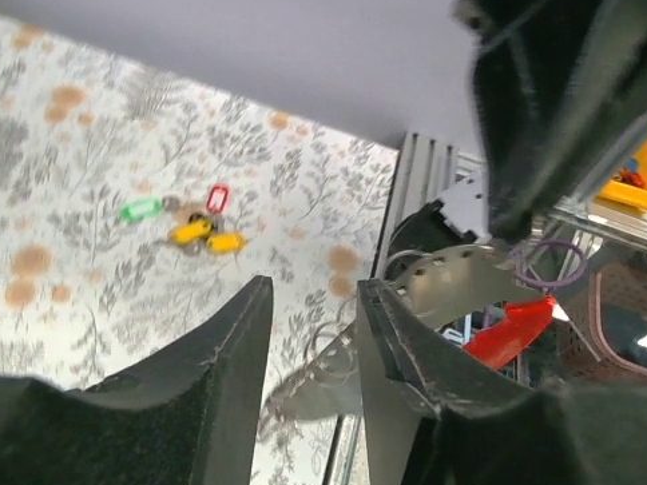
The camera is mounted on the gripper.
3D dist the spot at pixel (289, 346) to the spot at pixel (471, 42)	19.0 inches
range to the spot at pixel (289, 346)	22.6 inches
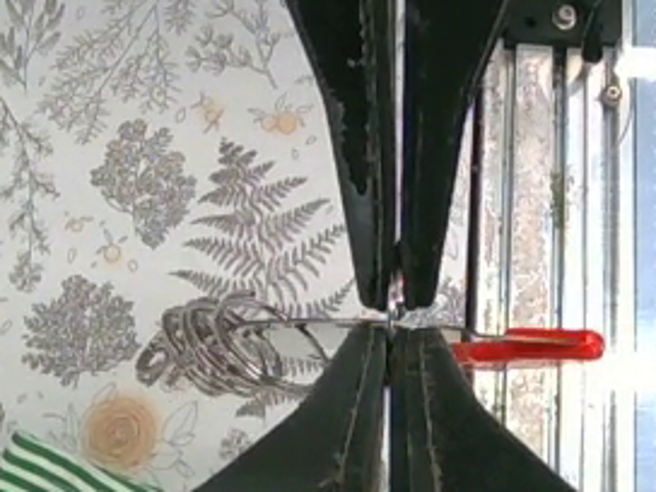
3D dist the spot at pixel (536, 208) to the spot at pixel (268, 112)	6.5 inches
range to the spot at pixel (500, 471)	3.3 inches
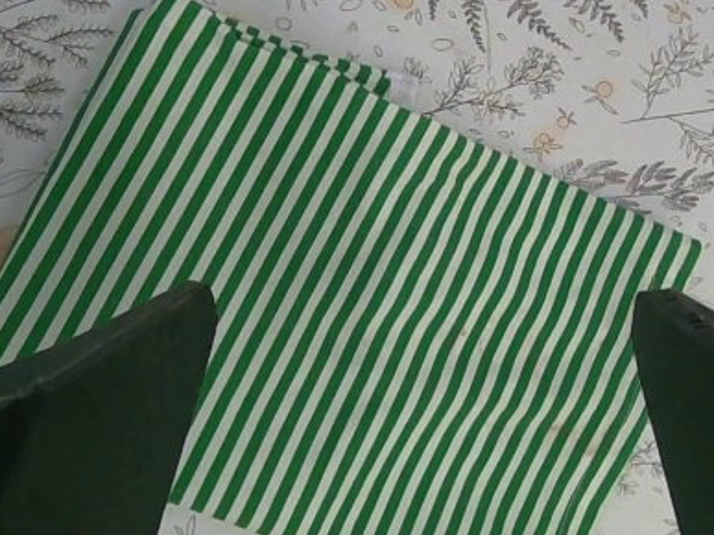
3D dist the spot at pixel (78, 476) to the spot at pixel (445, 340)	9.1 inches
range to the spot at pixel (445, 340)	12.6 inches
